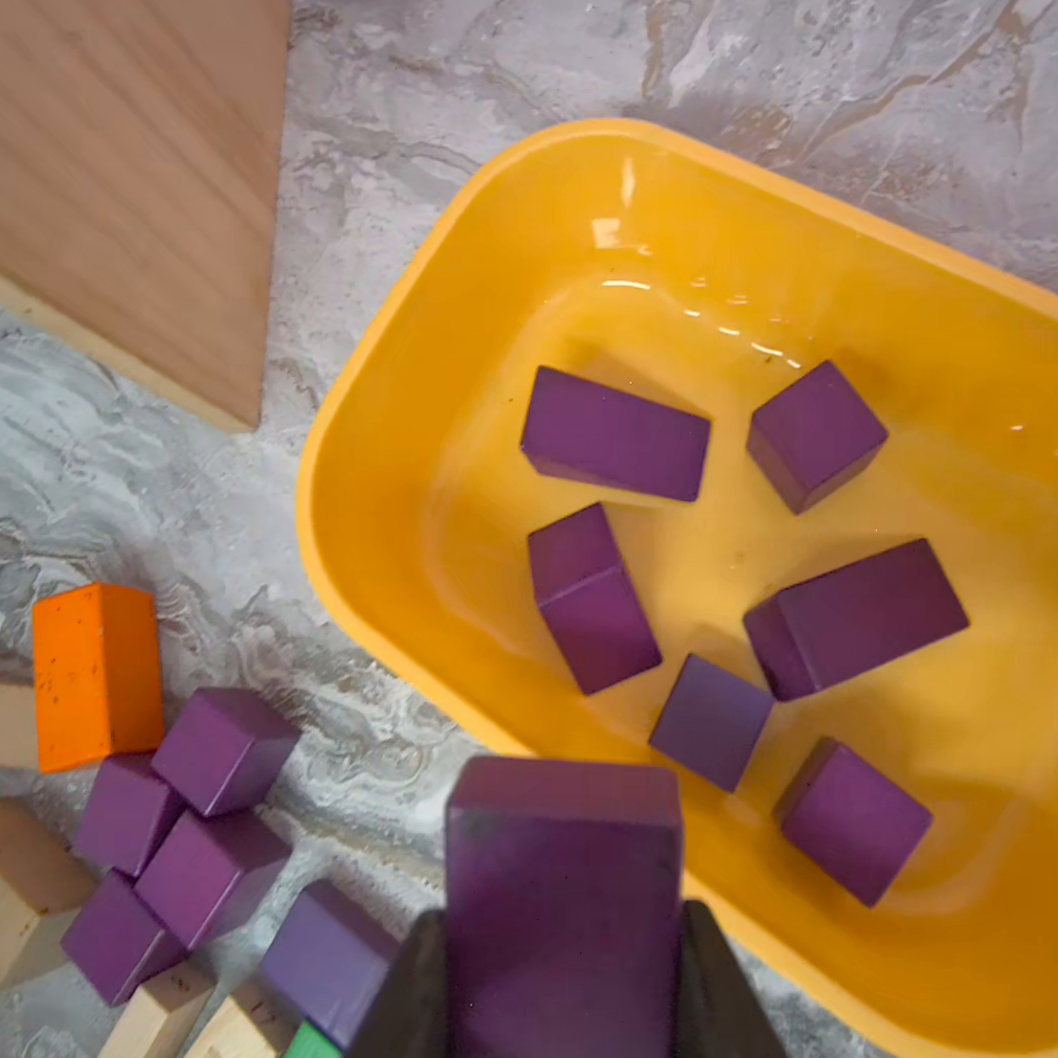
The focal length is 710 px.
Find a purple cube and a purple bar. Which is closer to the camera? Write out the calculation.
Purple cube: pixel (561, 833), depth ~ 8.3 cm
Purple bar: pixel (881, 606), depth ~ 21.7 cm
Comparison: 8.3 < 21.7
Closer: purple cube
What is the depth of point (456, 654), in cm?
22.1
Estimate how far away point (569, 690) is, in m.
0.241
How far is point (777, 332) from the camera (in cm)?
24.4
